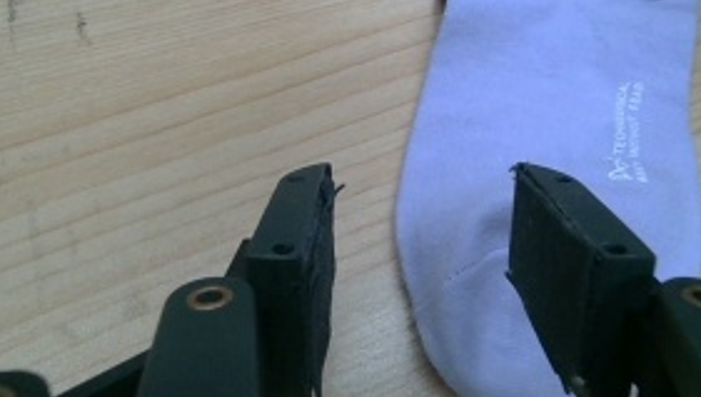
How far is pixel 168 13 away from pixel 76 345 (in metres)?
0.110

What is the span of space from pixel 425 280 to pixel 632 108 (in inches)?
3.54

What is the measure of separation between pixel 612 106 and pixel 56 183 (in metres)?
0.164

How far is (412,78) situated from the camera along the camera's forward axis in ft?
0.562

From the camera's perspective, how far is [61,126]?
160 mm

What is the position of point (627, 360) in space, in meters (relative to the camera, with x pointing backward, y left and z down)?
(-0.075, -0.039, 0.023)

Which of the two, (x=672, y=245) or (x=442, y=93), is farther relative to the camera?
(x=442, y=93)

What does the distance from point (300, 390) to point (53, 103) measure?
13.0cm

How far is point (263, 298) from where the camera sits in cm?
7.5

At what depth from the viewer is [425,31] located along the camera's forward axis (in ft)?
0.594

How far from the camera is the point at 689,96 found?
0.170m

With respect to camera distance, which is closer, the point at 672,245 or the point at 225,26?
the point at 672,245

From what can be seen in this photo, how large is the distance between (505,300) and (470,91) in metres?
0.068

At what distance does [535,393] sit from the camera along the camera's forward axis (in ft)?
0.393

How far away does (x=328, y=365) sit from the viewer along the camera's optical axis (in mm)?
129

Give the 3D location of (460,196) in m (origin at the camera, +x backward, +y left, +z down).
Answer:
(-0.143, -0.029, -0.001)

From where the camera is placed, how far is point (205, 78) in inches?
6.66

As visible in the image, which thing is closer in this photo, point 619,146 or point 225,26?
point 619,146

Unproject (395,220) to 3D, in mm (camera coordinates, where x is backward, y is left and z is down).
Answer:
(-147, -12, 6)

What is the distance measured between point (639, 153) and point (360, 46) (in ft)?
0.301

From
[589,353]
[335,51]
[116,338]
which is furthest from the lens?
[335,51]

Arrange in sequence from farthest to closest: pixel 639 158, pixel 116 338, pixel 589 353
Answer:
pixel 639 158, pixel 116 338, pixel 589 353

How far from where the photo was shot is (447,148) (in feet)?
0.508
